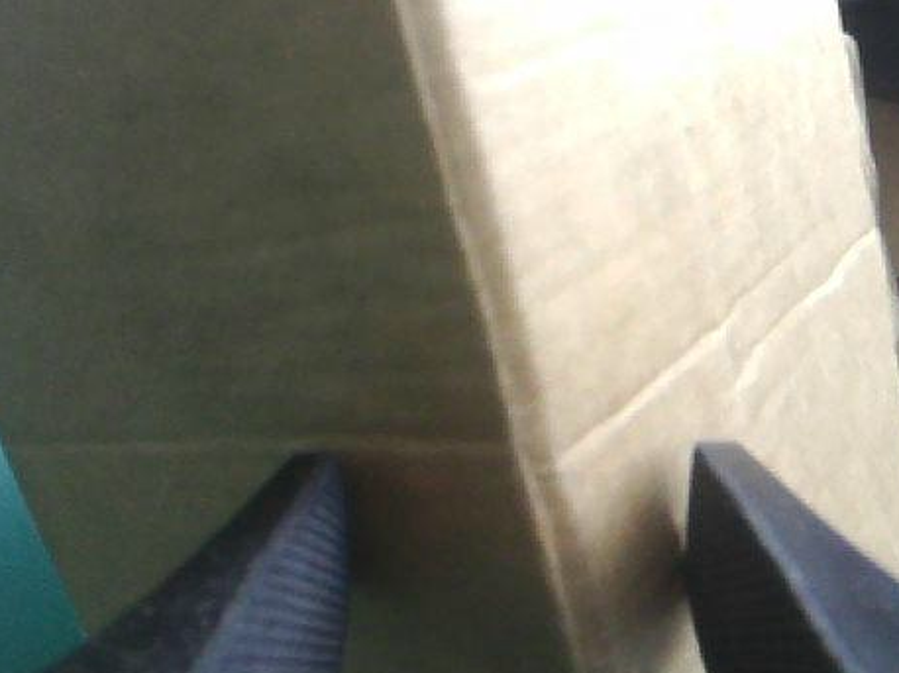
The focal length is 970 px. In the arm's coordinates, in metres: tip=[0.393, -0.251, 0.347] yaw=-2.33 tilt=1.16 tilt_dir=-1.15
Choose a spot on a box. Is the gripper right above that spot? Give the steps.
Box: pixel (432, 161)
Going straight down, the gripper lands at: (519, 516)
Error right in the image: about -0.035 m
Error up in the image: about 0.019 m
Image right, in the arm's axes = (cos(yaw), sin(yaw)) = (cos(-2.33), sin(-2.33)) = (-0.688, -0.725)
Image up, in the arm's axes = (-sin(yaw), cos(yaw)) = (0.725, -0.688)
Move = error right * image right + error up * image up = -0.035 * (-0.688, -0.725) + 0.019 * (0.725, -0.688) = (0.038, 0.012) m
Target = tip + move = (0.393, -0.251) + (0.038, 0.012) = (0.431, -0.239) m
Length of the move = sqrt(0.038^2 + 0.012^2) = 0.040 m
Lined up (within 0.02 m)? 0.040 >= 0.02, so no
